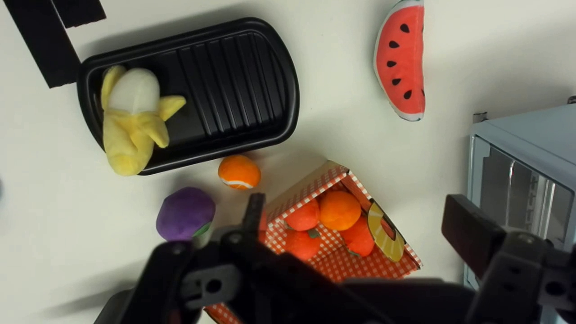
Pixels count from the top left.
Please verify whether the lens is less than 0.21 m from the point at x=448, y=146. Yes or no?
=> no
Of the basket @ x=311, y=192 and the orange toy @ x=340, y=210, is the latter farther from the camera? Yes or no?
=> yes
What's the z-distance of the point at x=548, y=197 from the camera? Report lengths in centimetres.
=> 40.0
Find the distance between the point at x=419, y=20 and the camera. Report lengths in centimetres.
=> 35.1
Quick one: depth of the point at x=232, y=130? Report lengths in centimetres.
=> 43.8
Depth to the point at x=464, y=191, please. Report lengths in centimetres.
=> 51.0
